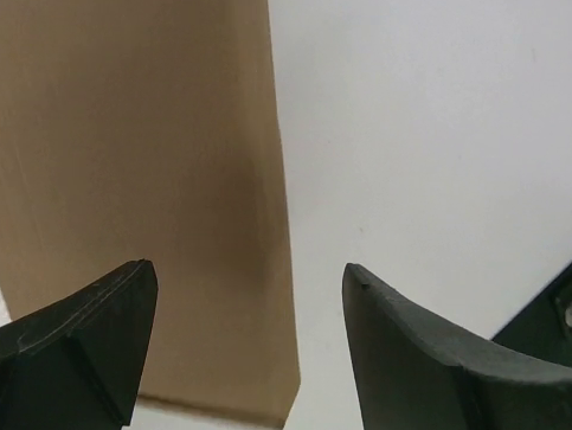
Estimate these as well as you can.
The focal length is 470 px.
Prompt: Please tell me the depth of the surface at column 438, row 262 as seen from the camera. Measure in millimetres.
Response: 370 mm.

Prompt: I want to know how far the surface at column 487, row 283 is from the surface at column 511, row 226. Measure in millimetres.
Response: 52 mm.

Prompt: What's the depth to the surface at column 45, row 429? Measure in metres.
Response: 0.075 m.

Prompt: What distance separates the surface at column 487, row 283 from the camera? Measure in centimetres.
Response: 40.6 cm.

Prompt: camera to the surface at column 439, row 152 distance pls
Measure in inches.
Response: 13.3 in.

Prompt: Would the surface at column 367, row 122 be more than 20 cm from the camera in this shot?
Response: Yes.

